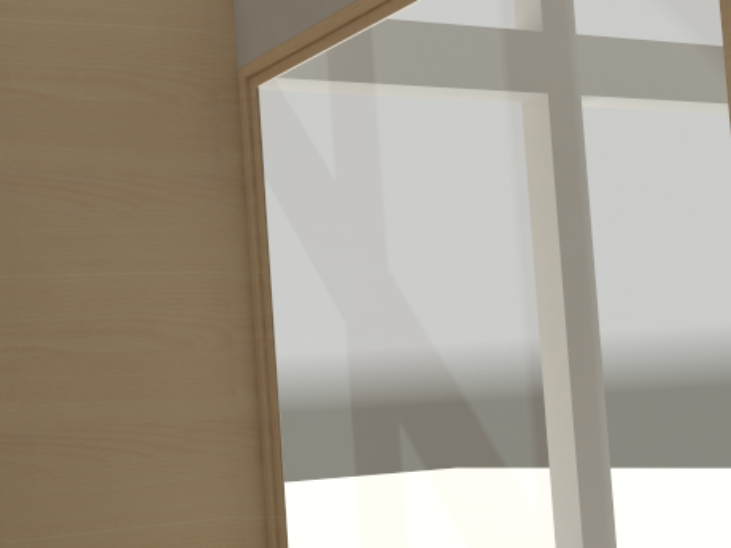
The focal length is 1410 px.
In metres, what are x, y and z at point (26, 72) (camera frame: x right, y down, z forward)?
(-1.31, -0.78, 5.40)

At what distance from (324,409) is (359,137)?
3.40ft

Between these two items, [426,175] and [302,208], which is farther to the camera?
[302,208]

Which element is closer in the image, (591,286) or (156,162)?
(591,286)

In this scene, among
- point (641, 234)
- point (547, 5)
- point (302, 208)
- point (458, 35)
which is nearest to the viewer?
point (641, 234)

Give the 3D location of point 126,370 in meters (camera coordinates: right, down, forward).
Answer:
(-0.94, 0.38, 5.47)

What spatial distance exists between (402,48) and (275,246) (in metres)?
1.14

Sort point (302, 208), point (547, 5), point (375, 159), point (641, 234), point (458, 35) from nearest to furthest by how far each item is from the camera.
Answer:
point (641, 234) → point (547, 5) → point (458, 35) → point (375, 159) → point (302, 208)

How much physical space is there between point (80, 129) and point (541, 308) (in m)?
2.16

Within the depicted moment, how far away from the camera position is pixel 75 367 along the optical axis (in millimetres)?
5357

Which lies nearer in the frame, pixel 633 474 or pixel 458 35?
pixel 633 474

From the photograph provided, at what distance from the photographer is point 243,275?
5.79m

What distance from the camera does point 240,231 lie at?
228 inches

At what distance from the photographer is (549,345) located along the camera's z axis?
13.8 feet

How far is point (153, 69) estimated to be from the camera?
224 inches

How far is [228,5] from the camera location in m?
5.90

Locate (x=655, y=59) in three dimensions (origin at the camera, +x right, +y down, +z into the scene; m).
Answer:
(0.76, -0.56, 3.84)

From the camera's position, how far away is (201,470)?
5.58 meters

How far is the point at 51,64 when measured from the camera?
5460 millimetres

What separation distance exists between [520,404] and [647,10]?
1.22 meters

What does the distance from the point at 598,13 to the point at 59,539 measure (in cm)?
277

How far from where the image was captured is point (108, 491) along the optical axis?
211 inches

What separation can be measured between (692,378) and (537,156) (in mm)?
881
